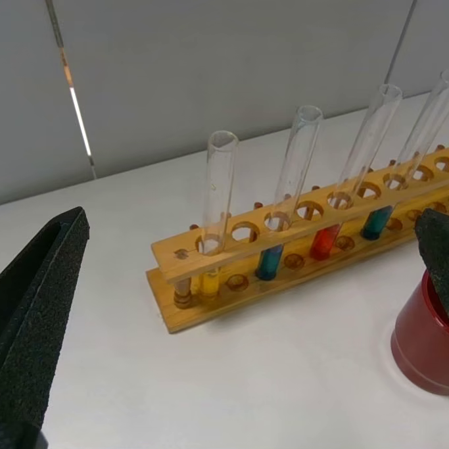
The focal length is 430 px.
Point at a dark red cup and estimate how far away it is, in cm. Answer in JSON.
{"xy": [427, 350], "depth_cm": 31.0}
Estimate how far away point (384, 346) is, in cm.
37.0
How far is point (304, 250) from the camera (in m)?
0.418
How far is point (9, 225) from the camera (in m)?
0.451
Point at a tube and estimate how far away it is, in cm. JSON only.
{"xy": [442, 97], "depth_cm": 30.1}
